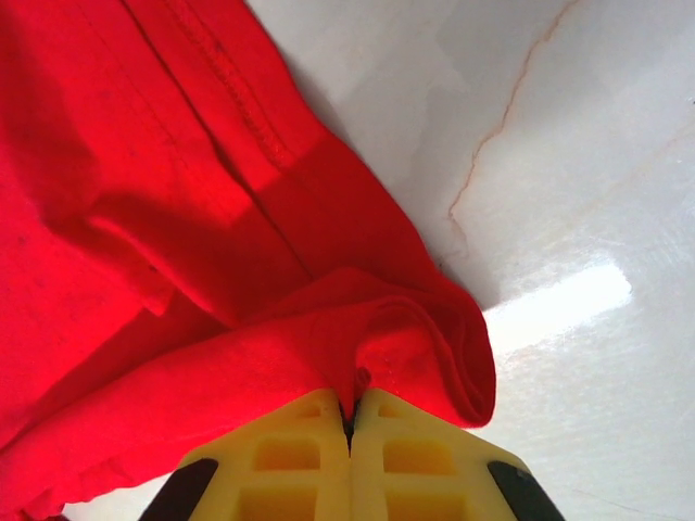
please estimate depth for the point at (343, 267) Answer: Approximately 130mm.
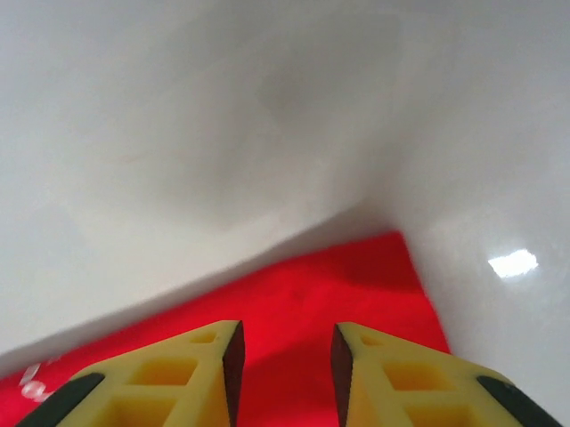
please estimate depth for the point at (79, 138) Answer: Approximately 109mm.
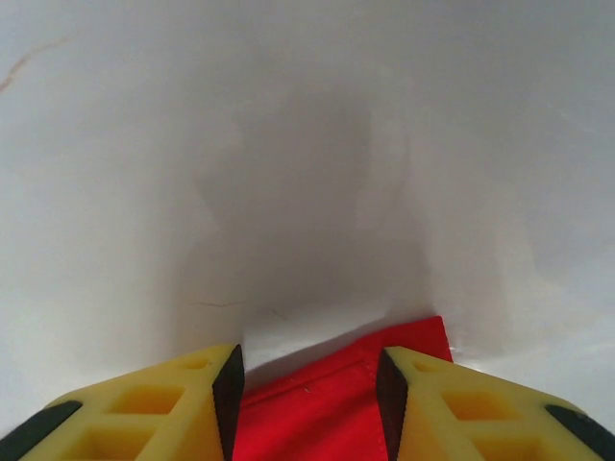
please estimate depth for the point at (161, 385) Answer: Approximately 71mm.
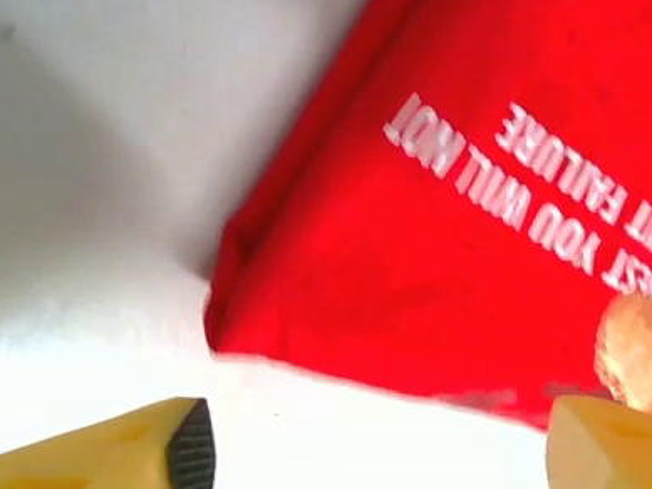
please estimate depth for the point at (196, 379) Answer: Approximately 133mm.
